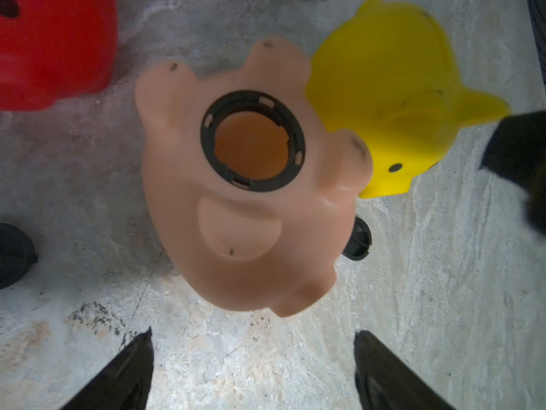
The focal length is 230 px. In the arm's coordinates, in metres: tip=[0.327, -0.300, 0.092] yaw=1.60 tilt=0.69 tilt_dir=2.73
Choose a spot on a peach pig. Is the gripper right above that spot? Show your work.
Peach pig: at (249, 227)
Where the gripper would land: (215, 296)
Error right in the image ~ -0.005 m (measured in the arm's xy plane; from this camera angle, the point appears right of the landing spot)
Error up in the image ~ 0.042 m
Image right, in the arm's axes = (cos(yaw), sin(yaw)) = (cos(1.60), sin(1.60)) = (-0.029, 1.000)
Image up, in the arm's axes = (-sin(yaw), cos(yaw)) = (-1.000, -0.029)
Move = error right * image right + error up * image up = -0.005 * (-0.029, 1.000) + 0.042 * (-1.000, -0.029) = (-0.042, -0.006) m
New position = tip + move = (0.327, -0.300) + (-0.042, -0.006) = (0.285, -0.306) m
Length of the move = sqrt((-0.042)**2 + (-0.006)**2) = 0.042 m
Lined up (within 0.02 m)? 0.042 >= 0.02, so no
